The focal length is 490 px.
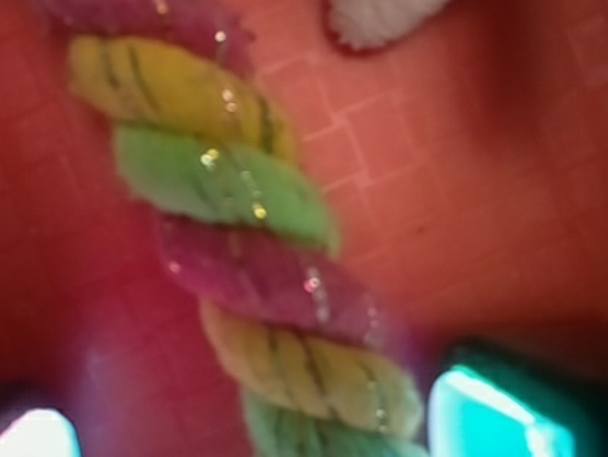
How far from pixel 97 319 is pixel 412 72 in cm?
5.7

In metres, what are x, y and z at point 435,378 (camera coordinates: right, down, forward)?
(0.019, 0.022, 0.071)

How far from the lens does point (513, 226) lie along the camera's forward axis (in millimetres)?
74

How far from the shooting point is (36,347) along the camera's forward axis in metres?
0.066

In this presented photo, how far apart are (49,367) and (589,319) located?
0.082 m

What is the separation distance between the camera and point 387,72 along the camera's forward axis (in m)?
0.071

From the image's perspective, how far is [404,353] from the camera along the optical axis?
7.3 centimetres

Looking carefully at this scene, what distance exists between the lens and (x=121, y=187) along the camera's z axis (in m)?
0.067

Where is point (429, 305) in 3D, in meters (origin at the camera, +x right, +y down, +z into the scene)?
(0.018, 0.011, 0.073)

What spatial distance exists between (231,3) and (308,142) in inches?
0.88

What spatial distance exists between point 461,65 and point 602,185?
0.093 ft

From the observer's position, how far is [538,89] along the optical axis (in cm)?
7.4

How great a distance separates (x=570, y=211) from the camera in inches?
2.97

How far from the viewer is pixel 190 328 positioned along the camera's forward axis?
69 millimetres

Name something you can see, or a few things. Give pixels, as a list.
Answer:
- rope [230, 187]
